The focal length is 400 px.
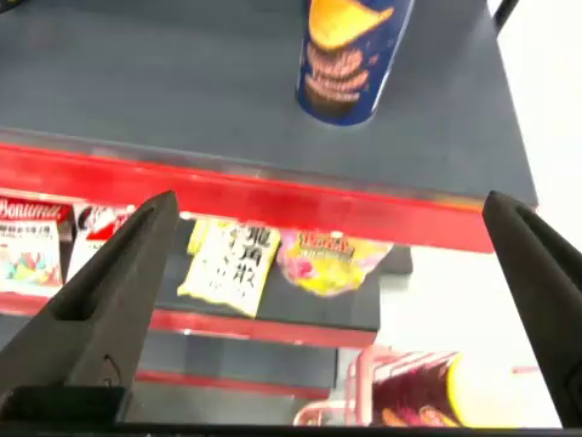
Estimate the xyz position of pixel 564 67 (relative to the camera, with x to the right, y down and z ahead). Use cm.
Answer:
(121.5, -67.2, 174.2)

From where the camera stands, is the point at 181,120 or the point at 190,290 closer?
the point at 181,120

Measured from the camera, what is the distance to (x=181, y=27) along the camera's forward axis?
0.34 metres

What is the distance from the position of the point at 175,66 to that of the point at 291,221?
154 millimetres

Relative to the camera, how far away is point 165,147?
0.27 metres

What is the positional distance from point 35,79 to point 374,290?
21.62 inches

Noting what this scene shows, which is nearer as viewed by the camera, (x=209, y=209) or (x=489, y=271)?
(x=209, y=209)

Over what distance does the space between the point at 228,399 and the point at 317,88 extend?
958 millimetres

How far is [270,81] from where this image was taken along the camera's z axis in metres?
0.31

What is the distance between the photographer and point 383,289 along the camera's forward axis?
4.019 feet

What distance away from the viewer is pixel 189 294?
0.64 m

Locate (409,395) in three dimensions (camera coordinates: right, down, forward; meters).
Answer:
(0.118, 0.177, 0.394)

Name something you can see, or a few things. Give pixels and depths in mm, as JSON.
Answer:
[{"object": "blue can", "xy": [348, 55], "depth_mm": 243}, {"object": "red-framed cart", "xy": [363, 364], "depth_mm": 418}, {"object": "yellow lid", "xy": [479, 393], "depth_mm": 319}]

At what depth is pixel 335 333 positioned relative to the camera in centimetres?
64.0

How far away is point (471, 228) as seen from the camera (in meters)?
0.29

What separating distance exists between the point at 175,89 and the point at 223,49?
61mm

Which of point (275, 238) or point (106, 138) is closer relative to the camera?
point (106, 138)

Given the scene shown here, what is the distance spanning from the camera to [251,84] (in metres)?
0.31
